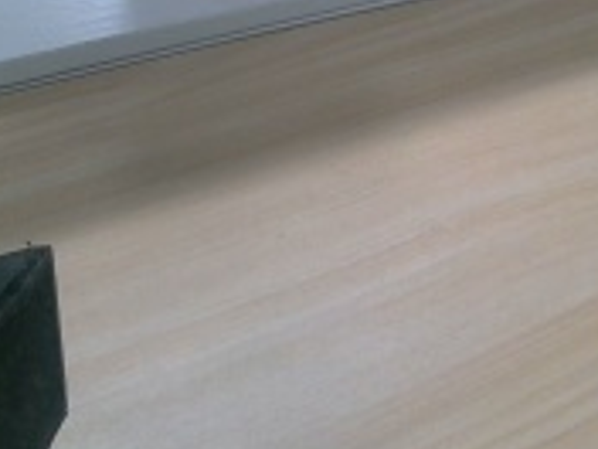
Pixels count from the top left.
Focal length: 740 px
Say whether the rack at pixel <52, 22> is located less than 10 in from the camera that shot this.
Yes.
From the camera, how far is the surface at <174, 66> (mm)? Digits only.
235
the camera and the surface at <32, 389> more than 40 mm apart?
Yes.
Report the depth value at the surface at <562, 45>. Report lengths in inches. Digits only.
11.2
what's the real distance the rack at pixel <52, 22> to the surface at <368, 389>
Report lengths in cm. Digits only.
13.8
